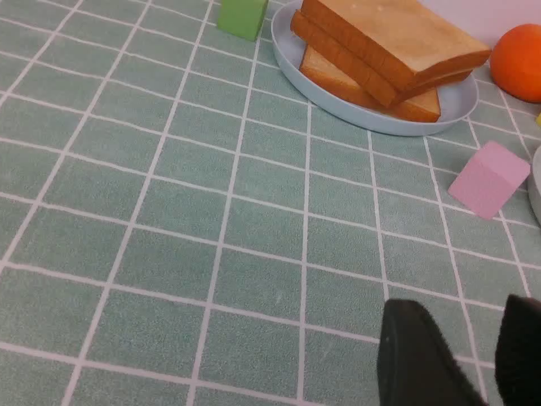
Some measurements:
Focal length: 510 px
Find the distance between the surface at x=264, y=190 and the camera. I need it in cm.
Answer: 31.2 cm.
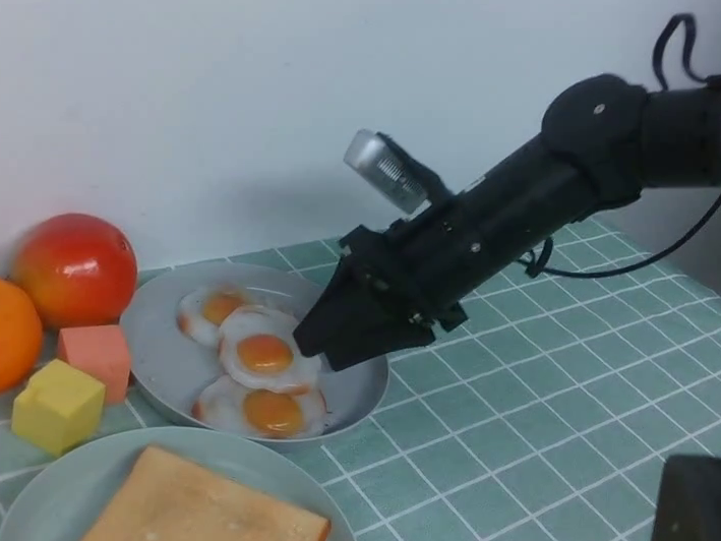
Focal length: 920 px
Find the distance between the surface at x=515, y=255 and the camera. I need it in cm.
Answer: 56.2 cm.
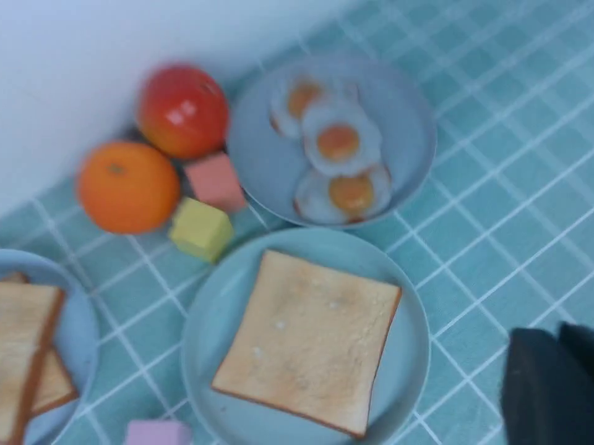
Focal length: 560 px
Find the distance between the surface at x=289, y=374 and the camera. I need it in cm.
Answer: 40.6 cm.
